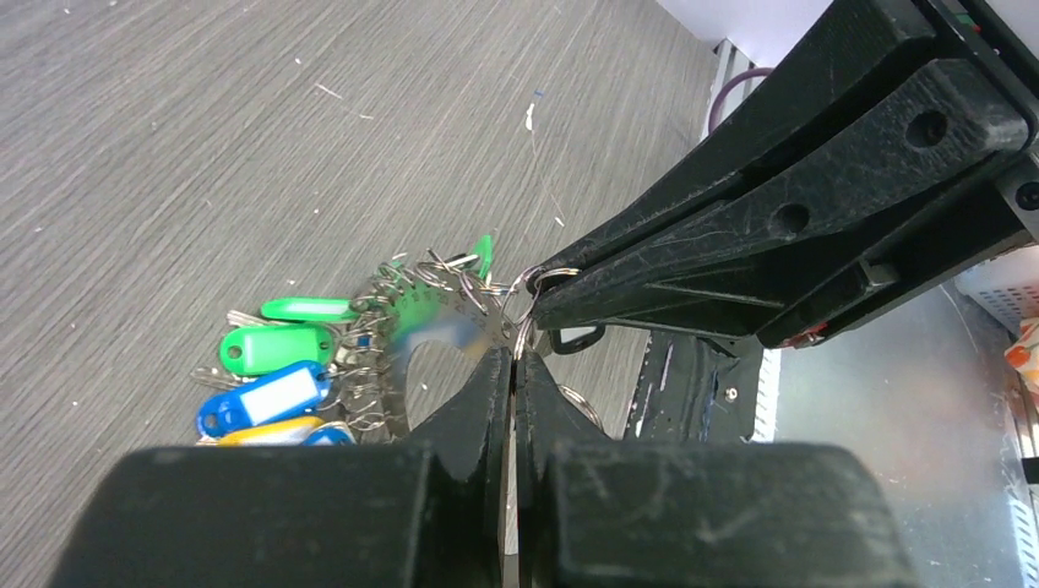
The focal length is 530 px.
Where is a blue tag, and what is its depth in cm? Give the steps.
Location: (283, 395)
Edges: (254, 381), (271, 422)
Apparent size = √((271 - 254)² + (422 - 381)²) = 44 px
True size ≈ 1.9 cm
Distance from the camera = focal length × true size / apparent size = 530 × 1.9 / 44 = 22.9 cm
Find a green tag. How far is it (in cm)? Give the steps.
Location: (261, 349)
Edges: (276, 326), (278, 368)
Apparent size = √((278 - 276)² + (368 - 326)²) = 42 px
True size ≈ 1.9 cm
Distance from the camera = focal length × true size / apparent size = 530 × 1.9 / 42 = 24.0 cm
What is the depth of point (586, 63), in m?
0.46
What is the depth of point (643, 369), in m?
0.36
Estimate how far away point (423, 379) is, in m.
0.28
